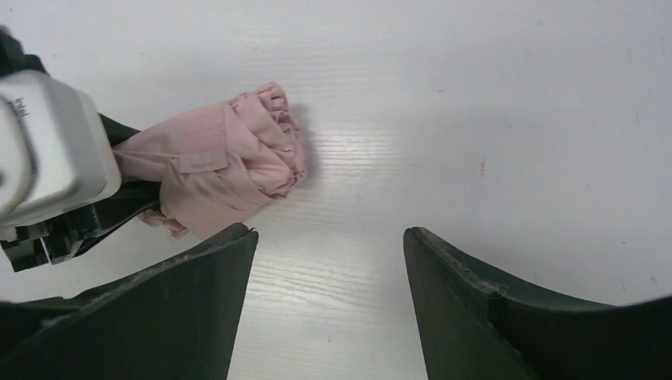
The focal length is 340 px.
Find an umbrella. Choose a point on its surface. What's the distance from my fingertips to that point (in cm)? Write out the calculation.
Where the fingertips would meet: pixel (327, 230), depth ≈ 14.9 cm
Umbrella: pixel (230, 162), depth ≈ 21.7 cm
Ahead = object depth - fingertip depth = 21.7 - 14.9 = 6.8 cm
Right of the fingertips ≈ -6.3 cm
Down from the fingertips ≈ -3.5 cm
Total distance = sqrt(ahead^2 + right^2 + down^2) = sqrt(6.8^2 + (-6.3)^2 + (-3.5)^2) = 9.9 cm
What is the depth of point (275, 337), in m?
0.276
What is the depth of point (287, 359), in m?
0.274
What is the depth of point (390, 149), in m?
0.265
